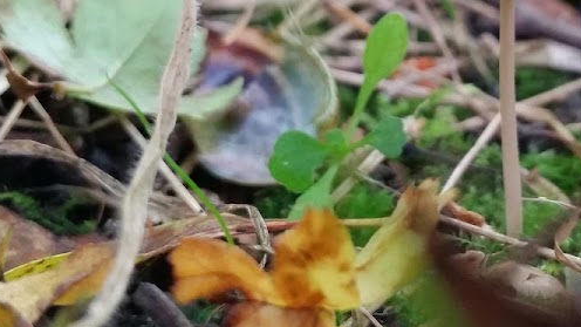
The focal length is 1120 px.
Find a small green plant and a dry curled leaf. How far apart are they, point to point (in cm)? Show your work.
Small green plant: at (339, 144), depth ≈ 13.9 cm
Dry curled leaf: at (306, 279), depth ≈ 11.3 cm
Offset in the image plane ≈ 1.1 cm
Depth offset = 13.9 - 11.3 = 2.6 cm
Total distance = sqrt(offset in the image plane^2 + depth offset^2) = sqrt(1.1^2 + 2.6^2) = 2.8 cm
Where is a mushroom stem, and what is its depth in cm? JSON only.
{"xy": [508, 116], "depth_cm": 13.7}
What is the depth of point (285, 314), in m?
0.114
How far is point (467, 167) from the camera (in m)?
0.156
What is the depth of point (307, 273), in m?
0.113
